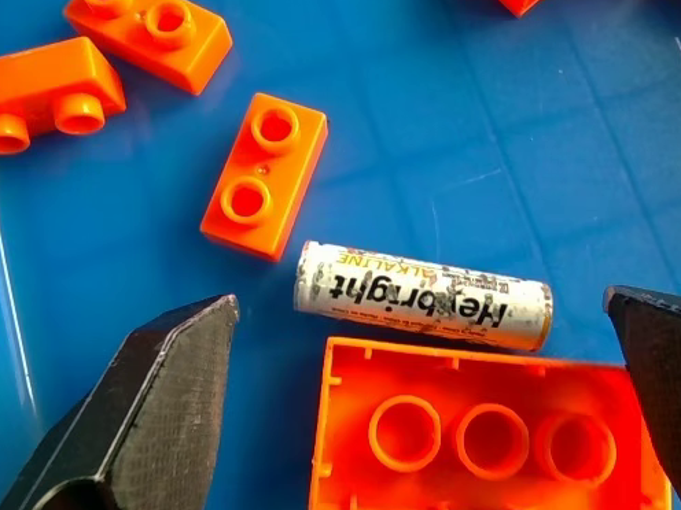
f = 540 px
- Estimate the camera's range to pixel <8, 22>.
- ~125 mm
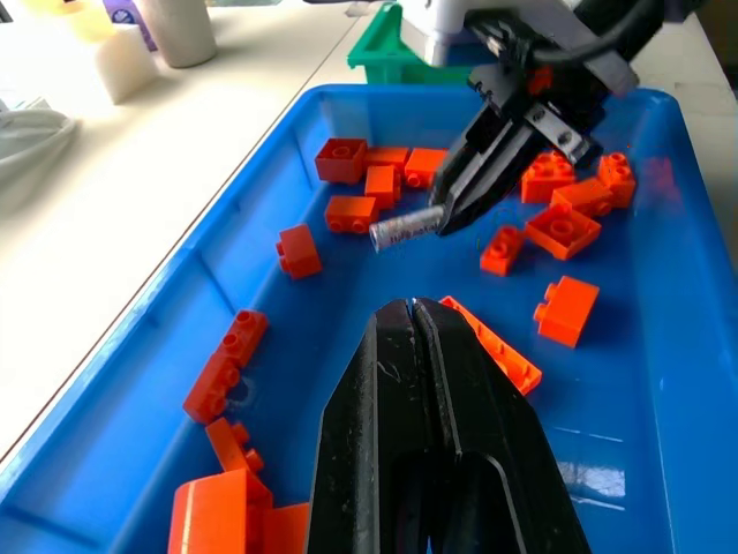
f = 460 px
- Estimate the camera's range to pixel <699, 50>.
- ~423 mm
